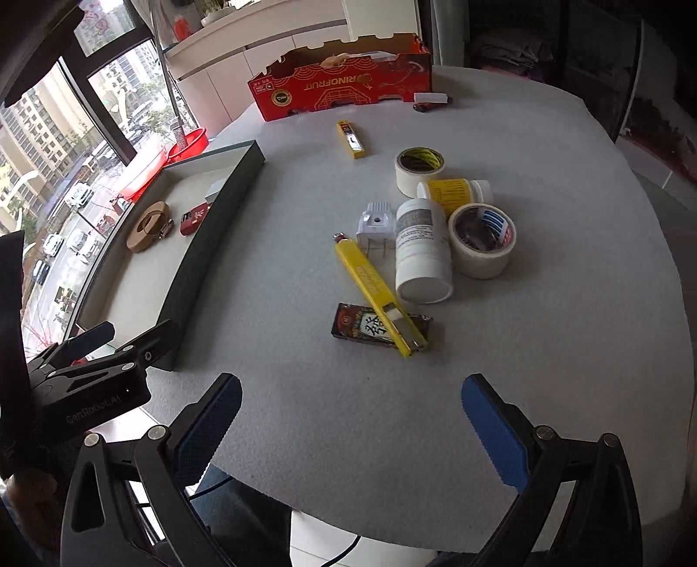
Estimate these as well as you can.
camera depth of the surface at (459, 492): 5.0 in.
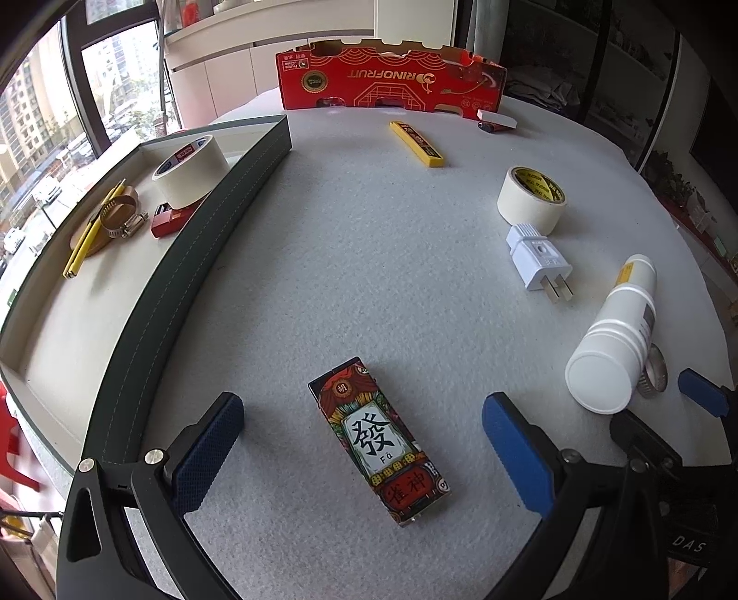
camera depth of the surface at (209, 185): 6.0 in.
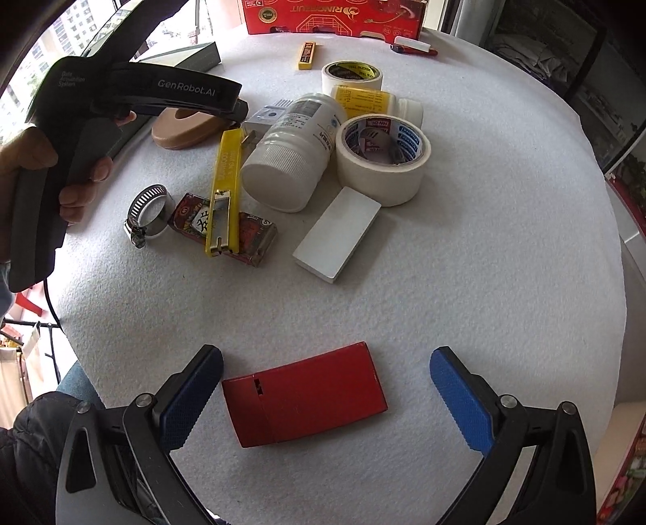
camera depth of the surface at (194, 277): 4.9 in.
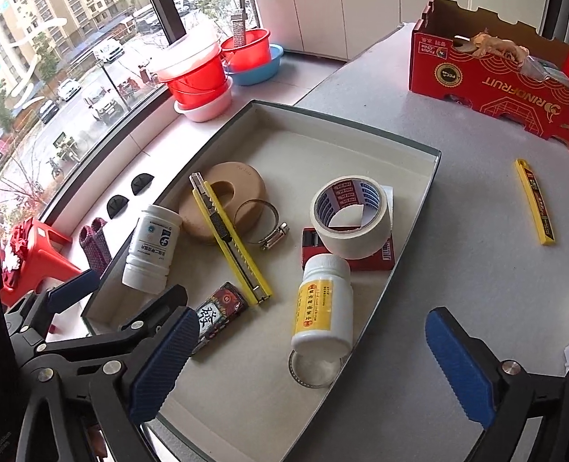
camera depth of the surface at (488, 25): 10.8 in.
